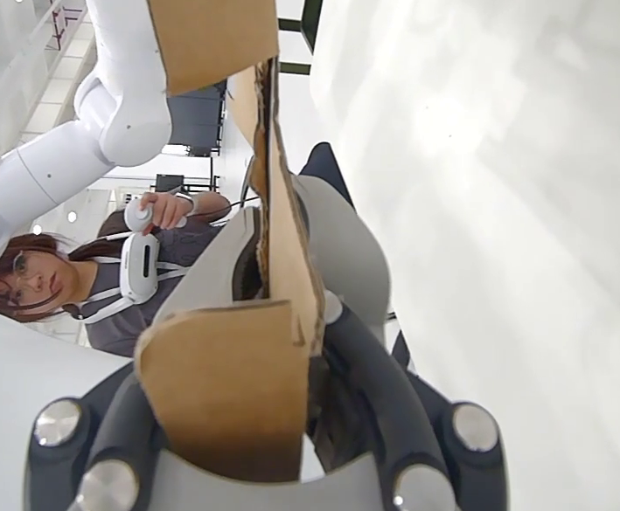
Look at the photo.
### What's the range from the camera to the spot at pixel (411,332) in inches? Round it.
16

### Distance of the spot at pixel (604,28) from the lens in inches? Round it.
7

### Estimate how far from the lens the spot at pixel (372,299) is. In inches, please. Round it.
4

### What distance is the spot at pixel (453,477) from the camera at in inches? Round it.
3

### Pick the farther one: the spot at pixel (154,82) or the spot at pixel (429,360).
spot at pixel (154,82)

